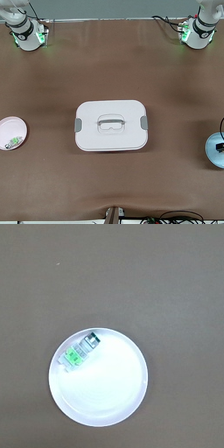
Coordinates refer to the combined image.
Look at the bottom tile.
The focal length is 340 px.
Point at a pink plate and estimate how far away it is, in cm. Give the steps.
Position in the image: (101, 390)
Edges: (63, 342), (133, 412)
Size in the image = sqrt((133 - 63)**2 + (412 - 342)**2) = 99 px
Physical size ~ 18.5 cm
Depth = focal length * physical size / size in the image = 340 * 18.5 / 99 = 63.5 cm
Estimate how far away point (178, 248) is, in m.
0.626
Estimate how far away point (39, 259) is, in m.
0.632
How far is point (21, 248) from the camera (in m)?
0.631
